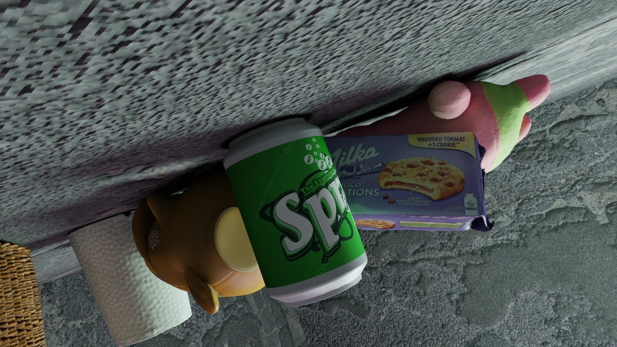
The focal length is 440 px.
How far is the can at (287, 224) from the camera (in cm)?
37.1
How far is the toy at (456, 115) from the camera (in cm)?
49.6
